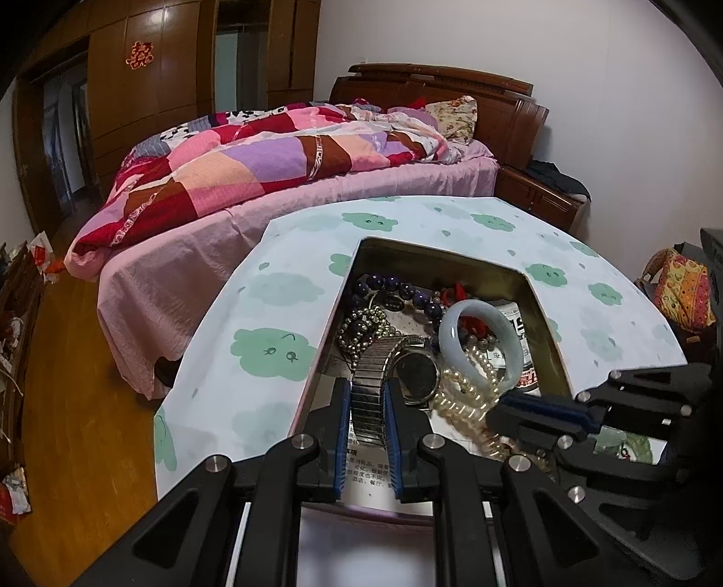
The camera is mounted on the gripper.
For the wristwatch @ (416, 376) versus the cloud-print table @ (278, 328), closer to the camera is the wristwatch.
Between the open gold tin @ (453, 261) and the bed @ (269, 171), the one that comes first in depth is the open gold tin.
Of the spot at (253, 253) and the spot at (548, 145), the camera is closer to the spot at (253, 253).
